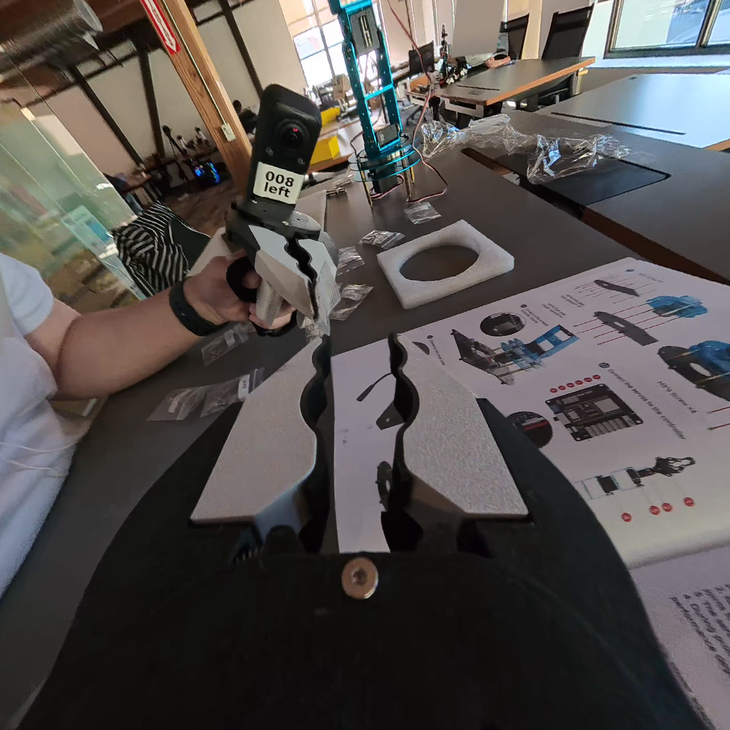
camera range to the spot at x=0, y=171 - 8 ft
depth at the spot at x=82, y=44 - 14 ft
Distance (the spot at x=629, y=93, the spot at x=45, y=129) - 15 ft
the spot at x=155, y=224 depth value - 6 ft
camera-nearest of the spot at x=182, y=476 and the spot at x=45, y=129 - The spot at x=182, y=476
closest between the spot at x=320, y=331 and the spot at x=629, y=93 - The spot at x=320, y=331
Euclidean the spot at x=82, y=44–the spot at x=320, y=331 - 24 ft
